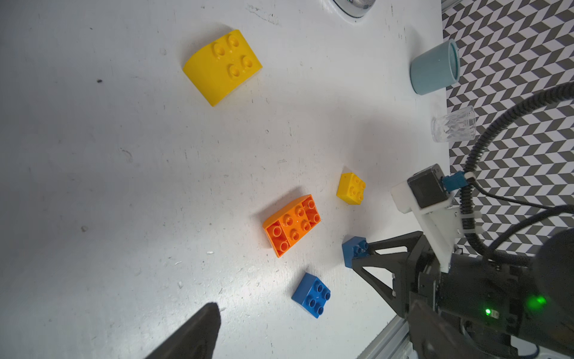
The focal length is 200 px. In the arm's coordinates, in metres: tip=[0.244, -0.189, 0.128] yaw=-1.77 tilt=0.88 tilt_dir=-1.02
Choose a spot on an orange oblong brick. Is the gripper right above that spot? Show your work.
Orange oblong brick: pixel (291, 222)
Going straight down, the gripper lands at: (219, 260)
Error right in the picture ≈ 0.064 m
Error up in the picture ≈ 0.029 m
Picture right, in the arm's axes = (cos(yaw), sin(yaw)) = (cos(-1.77), sin(-1.77)) = (-0.198, -0.980)
Picture up, in the arm's axes = (-sin(yaw), cos(yaw)) = (0.980, -0.198)
Move = error right × picture right + error up × picture up = 0.064 × (-0.198, -0.980) + 0.029 × (0.980, -0.198) = (0.016, -0.068) m
Target = tip + move = (0.244, -0.189) + (0.016, -0.068) = (0.260, -0.257) m
Length of the move = √(0.016² + (-0.068)²) = 0.070 m
Lined up (within 0.02 m)? 0.070 ≥ 0.02, so no
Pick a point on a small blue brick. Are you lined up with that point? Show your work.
Small blue brick: pixel (311, 294)
Going straight down, the gripper lands at: (219, 260)
Error right in the picture ≈ 0.095 m
Error up in the picture ≈ -0.046 m
Picture right, in the arm's axes = (cos(yaw), sin(yaw)) = (cos(-1.77), sin(-1.77)) = (-0.198, -0.980)
Picture up, in the arm's axes = (-sin(yaw), cos(yaw)) = (0.980, -0.198)
Move = error right × picture right + error up × picture up = 0.095 × (-0.198, -0.980) + (-0.046) × (0.980, -0.198) = (-0.064, -0.084) m
Target = tip + move = (0.244, -0.189) + (-0.064, -0.084) = (0.180, -0.273) m
Length of the move = √((-0.064)² + (-0.084)²) = 0.106 m
Lined up (within 0.02 m)? 0.106 ≥ 0.02, so no
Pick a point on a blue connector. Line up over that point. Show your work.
Blue connector: pixel (455, 181)
Going straight down, the gripper lands at: (219, 260)
Error right in the picture ≈ 0.157 m
Error up in the picture ≈ 0.065 m
Picture right, in the arm's axes = (cos(yaw), sin(yaw)) = (cos(-1.77), sin(-1.77)) = (-0.198, -0.980)
Picture up, in the arm's axes = (-sin(yaw), cos(yaw)) = (0.980, -0.198)
Move = error right × picture right + error up × picture up = 0.157 × (-0.198, -0.980) + 0.065 × (0.980, -0.198) = (0.033, -0.167) m
Target = tip + move = (0.244, -0.189) + (0.033, -0.167) = (0.277, -0.356) m
Length of the move = √(0.033² + (-0.167)²) = 0.170 m
Lined up before the move (within 0.02 m)? 0.170 ≥ 0.02, so no
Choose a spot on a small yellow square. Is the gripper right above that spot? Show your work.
Small yellow square: pixel (351, 185)
Going straight down, the gripper lands at: (219, 260)
Error right in the picture ≈ 0.162 m
Error up in the picture ≈ 0.071 m
Picture right, in the arm's axes = (cos(yaw), sin(yaw)) = (cos(-1.77), sin(-1.77)) = (-0.198, -0.980)
Picture up, in the arm's axes = (-sin(yaw), cos(yaw)) = (0.980, -0.198)
Move = error right × picture right + error up × picture up = 0.162 × (-0.198, -0.980) + 0.071 × (0.980, -0.198) = (0.038, -0.173) m
Target = tip + move = (0.244, -0.189) + (0.038, -0.173) = (0.282, -0.362) m
Length of the move = √(0.038² + (-0.173)²) = 0.177 m
Lined up (within 0.02 m)? 0.177 ≥ 0.02, so no
